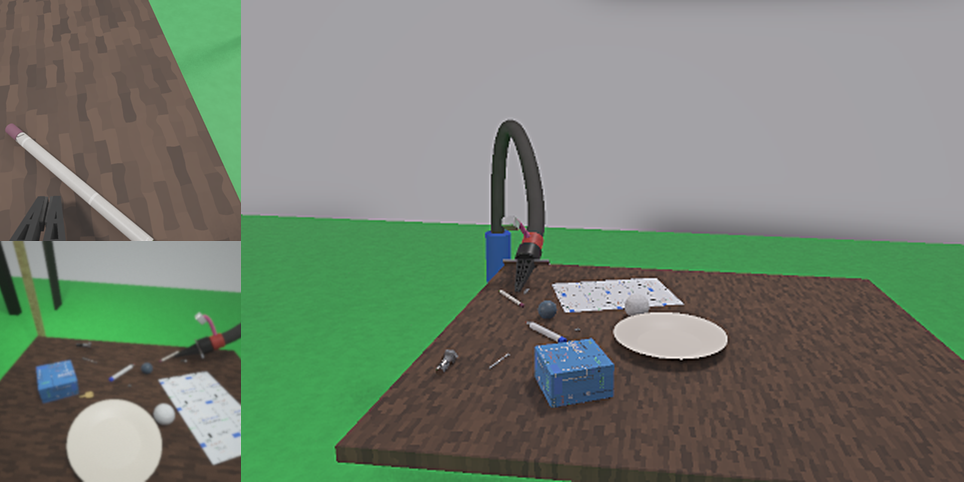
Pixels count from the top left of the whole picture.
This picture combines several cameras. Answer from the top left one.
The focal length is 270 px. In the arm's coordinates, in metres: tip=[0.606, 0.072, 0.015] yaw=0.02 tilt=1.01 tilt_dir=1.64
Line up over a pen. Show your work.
Pen: pixel (79, 186)
Going straight down, the gripper lands at: (55, 210)
Gap right in the image ≈ 0.015 m
Gap up in the image ≈ 0.011 m
Image right, in the arm's axes = (cos(yaw), sin(yaw)) = (cos(0.02), sin(0.02)) = (1.000, 0.020)
Image up, in the arm's axes = (-sin(yaw), cos(yaw)) = (-0.020, 1.000)
Move = gap right · image right + gap up · image up = 0.015 · (1.000, 0.020) + 0.011 · (-0.020, 1.000) = (0.015, 0.011) m
Target = tip + move = (0.606, 0.072) + (0.015, 0.011) = (0.621, 0.083) m
Distance to move = √(0.015² + 0.011²) = 0.019 m
Already lined up (within 0.02 m)? 0.019 < 0.02, so yes
